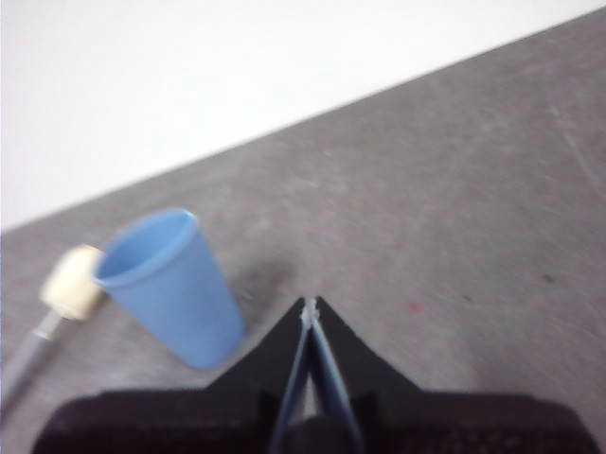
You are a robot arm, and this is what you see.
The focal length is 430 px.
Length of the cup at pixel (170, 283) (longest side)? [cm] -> 12.7
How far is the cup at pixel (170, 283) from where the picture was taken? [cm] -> 29.2
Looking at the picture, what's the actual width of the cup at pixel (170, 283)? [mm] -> 69
